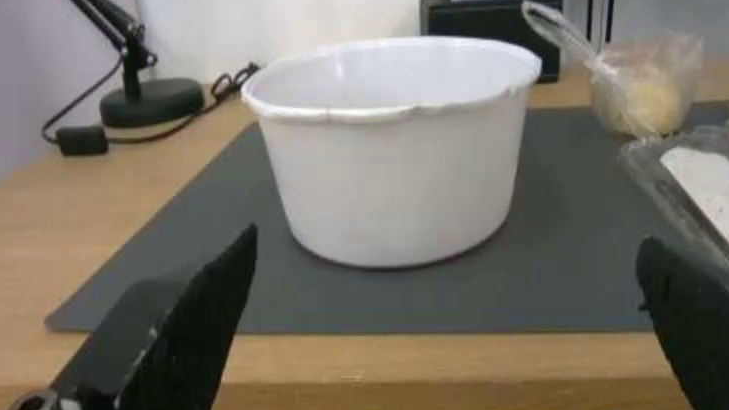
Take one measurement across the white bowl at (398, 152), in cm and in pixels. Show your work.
Actual span ≈ 17.9 cm
Edge pixels: (270, 162), (520, 143)
Apparent span = √((520 − 270)² + (162 − 143)²) = 251 px
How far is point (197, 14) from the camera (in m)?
0.864
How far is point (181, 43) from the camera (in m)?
0.880
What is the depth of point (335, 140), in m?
0.302
